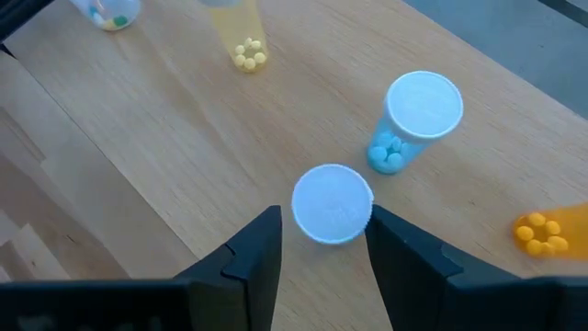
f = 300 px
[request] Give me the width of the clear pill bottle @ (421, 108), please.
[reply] Approximately 0.9 inches
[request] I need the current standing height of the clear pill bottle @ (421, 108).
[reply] Approximately 2.4 inches
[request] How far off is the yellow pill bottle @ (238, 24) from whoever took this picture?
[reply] Approximately 5.7 inches
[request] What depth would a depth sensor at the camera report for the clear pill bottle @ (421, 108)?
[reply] Approximately 4.1 inches
